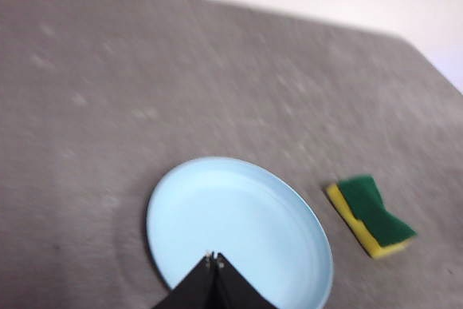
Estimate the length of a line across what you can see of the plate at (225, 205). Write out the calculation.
Real size ≈ 20.4 cm
Edges: (147, 207), (331, 259)
Apparent size = sqrt((331 - 147)^2 + (259 - 207)^2) = 191 px
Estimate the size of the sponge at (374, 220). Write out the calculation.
Real size ≈ 10.6 cm
Edges: (343, 180), (397, 250)
Apparent size = sqrt((397 - 343)^2 + (250 - 180)^2) = 88 px
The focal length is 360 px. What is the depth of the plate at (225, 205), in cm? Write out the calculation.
Depth = focal length * real size / apparent size = 360 * 20.4 / 191 = 38.5 cm
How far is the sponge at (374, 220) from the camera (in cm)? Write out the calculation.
Depth = focal length * real size / apparent size = 360 * 10.6 / 88 = 43.4 cm
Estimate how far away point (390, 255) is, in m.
0.47
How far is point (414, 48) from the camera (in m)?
1.05
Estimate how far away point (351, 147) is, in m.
0.59
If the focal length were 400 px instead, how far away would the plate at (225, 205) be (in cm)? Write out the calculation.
Depth = focal length * real size / apparent size = 400 * 20.4 / 191 = 42.7 cm
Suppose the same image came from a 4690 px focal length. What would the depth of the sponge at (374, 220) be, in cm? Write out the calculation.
Depth = focal length * real size / apparent size = 4690 * 10.6 / 88 = 564.9 cm
